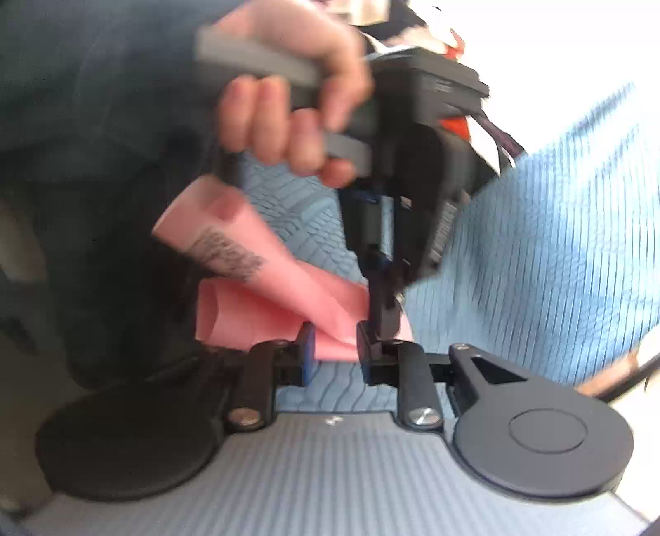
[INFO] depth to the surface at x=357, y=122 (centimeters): 16.5
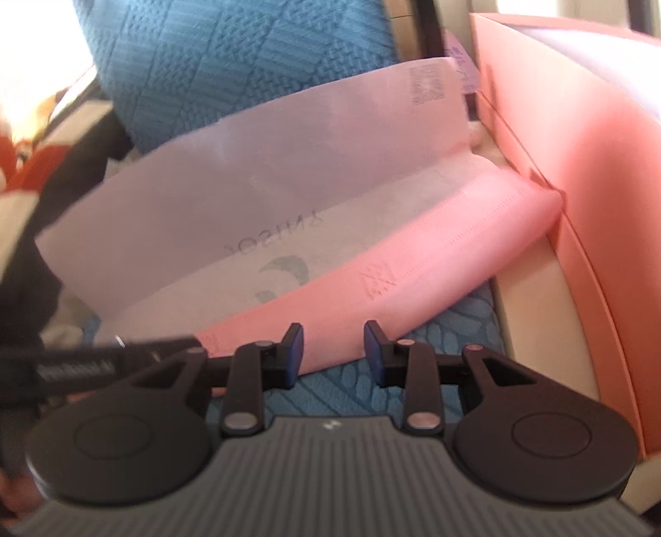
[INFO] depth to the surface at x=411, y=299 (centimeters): 16.1
